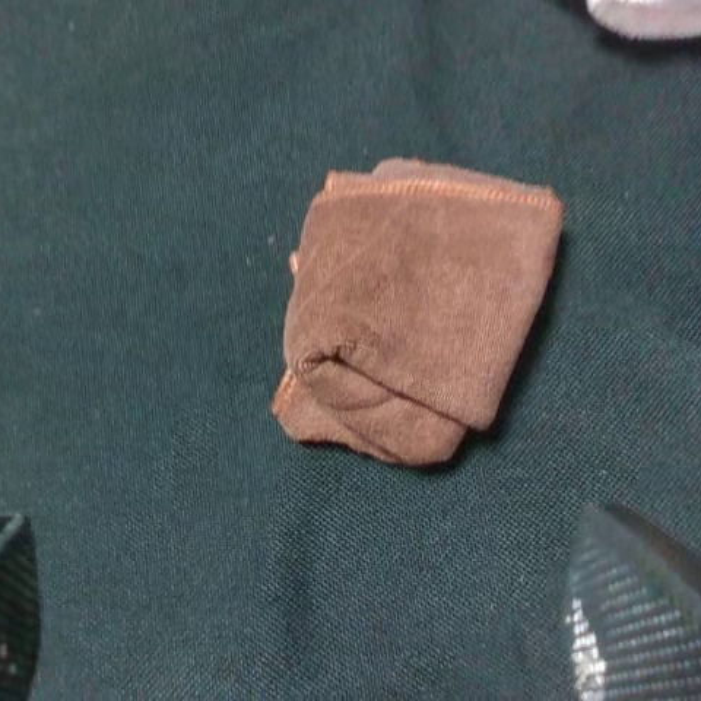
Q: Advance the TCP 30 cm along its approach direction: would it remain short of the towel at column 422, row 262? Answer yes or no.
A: no
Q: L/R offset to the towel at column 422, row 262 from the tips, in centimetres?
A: Estimate: 5.1 cm right.
